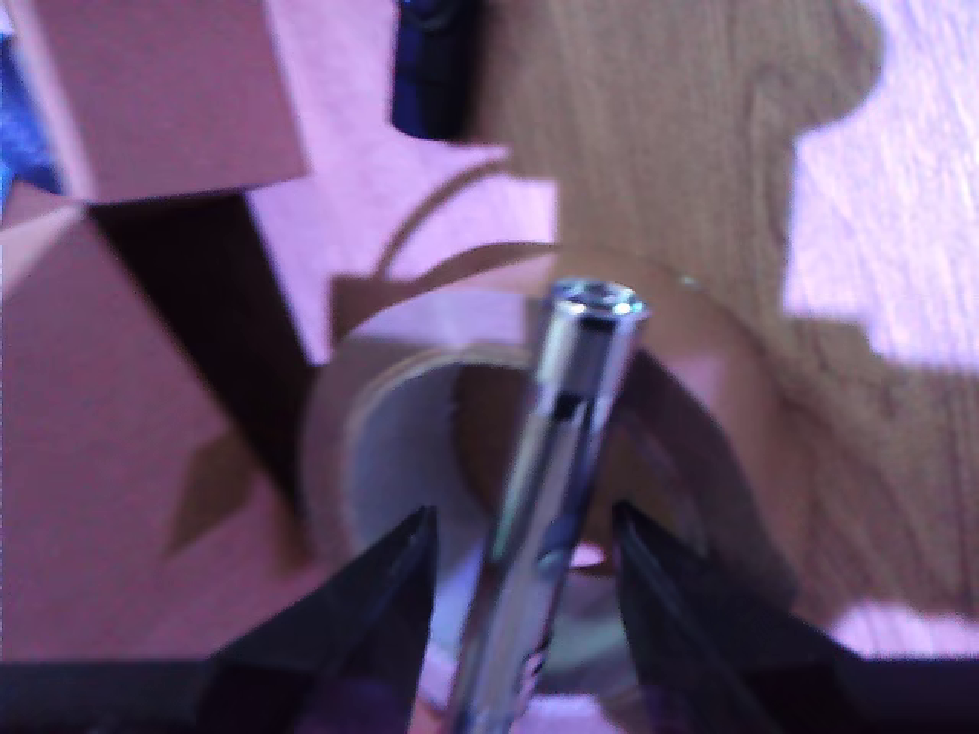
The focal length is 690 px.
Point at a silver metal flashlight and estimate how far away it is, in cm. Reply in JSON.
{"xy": [556, 457], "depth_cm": 11.4}
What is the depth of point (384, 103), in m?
0.179
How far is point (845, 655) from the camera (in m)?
0.077
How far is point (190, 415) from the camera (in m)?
0.161
